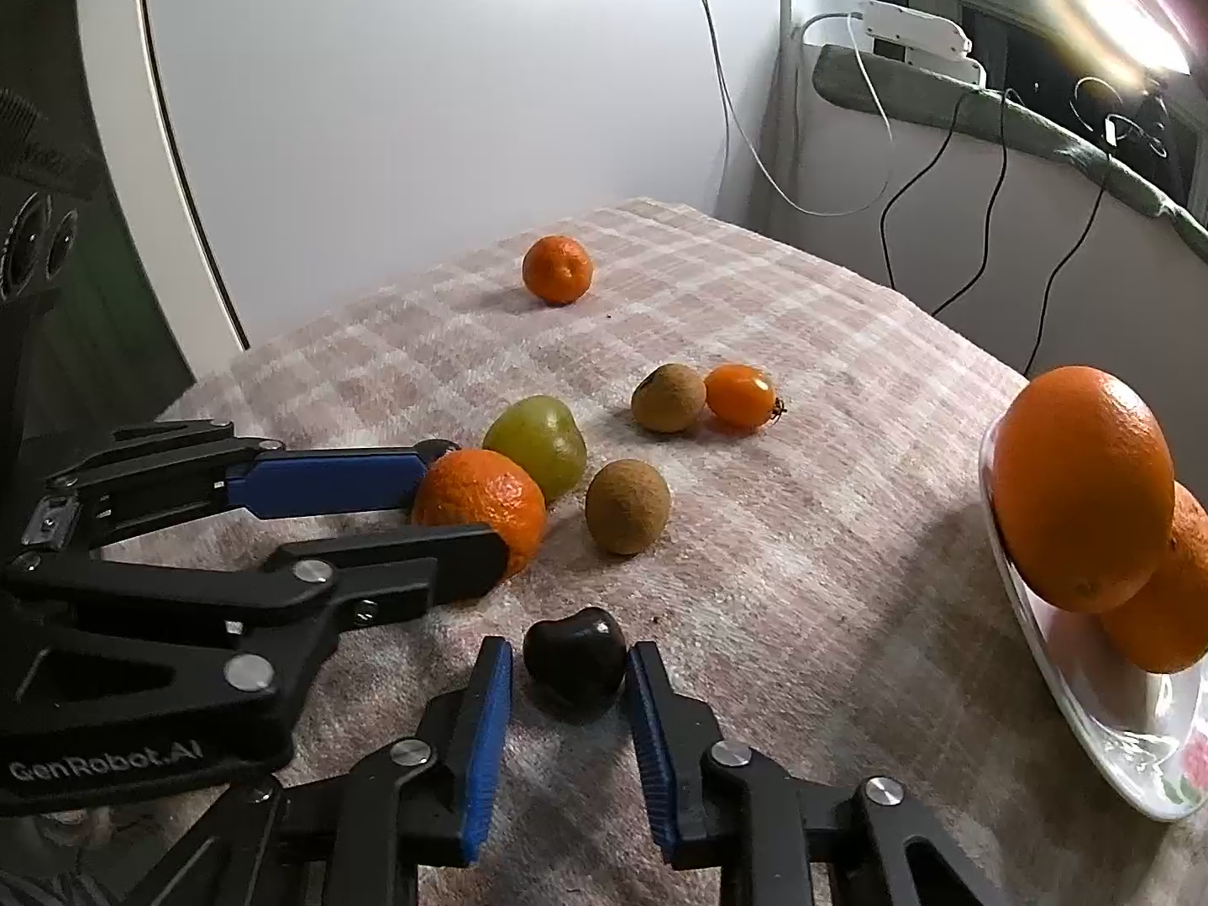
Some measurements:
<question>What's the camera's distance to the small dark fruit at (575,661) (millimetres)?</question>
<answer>~116 millimetres</answer>
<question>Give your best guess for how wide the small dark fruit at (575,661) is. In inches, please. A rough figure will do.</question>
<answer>~1 inch</answer>
